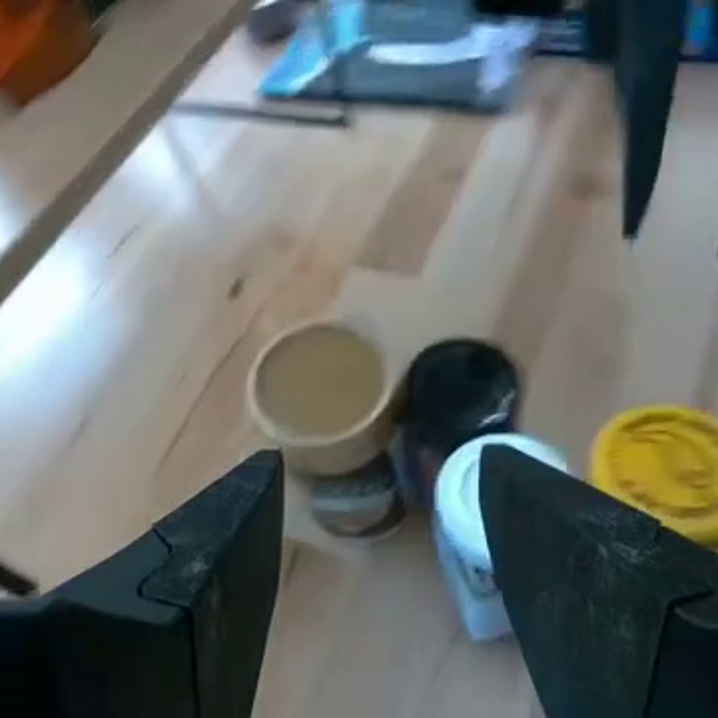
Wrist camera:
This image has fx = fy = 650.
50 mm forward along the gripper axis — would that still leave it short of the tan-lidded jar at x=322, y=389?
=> Yes
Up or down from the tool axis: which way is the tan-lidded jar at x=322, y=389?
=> Down
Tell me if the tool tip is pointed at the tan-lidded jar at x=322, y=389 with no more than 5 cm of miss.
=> Yes
